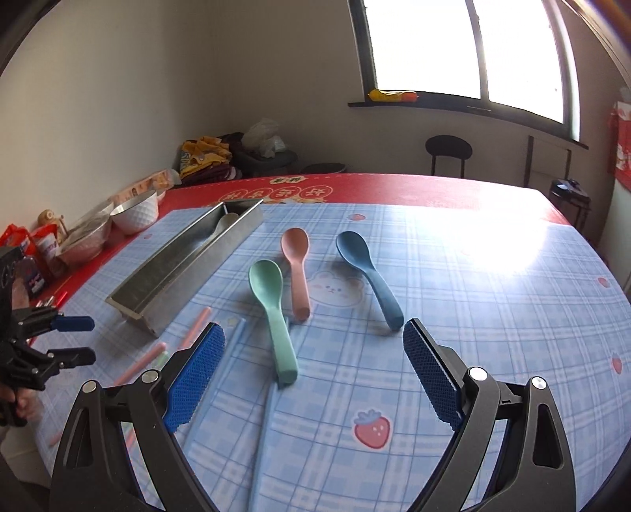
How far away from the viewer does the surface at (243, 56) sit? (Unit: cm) The depth is 101.6 cm.
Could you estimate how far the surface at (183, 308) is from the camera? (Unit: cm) The camera is 25.7 cm from the surface at (183, 308).
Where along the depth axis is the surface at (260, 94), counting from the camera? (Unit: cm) Roughly 114.1 cm from the viewpoint.
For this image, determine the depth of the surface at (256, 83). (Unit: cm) The depth is 110.6 cm.
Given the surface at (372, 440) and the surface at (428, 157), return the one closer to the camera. That's the surface at (372, 440).
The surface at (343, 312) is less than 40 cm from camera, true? yes
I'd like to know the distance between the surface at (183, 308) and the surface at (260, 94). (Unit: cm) My estimate is 135.7 cm.
